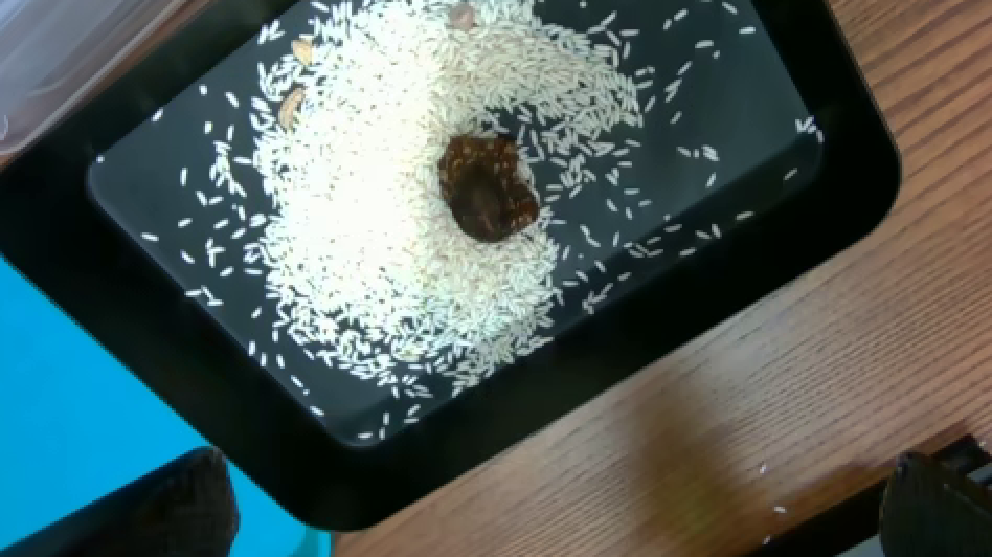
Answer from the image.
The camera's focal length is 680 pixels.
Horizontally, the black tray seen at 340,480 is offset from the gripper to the left.
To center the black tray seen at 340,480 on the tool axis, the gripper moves 9.6 centimetres left and 15.1 centimetres down.
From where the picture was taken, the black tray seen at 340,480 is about 30.0 centimetres away.
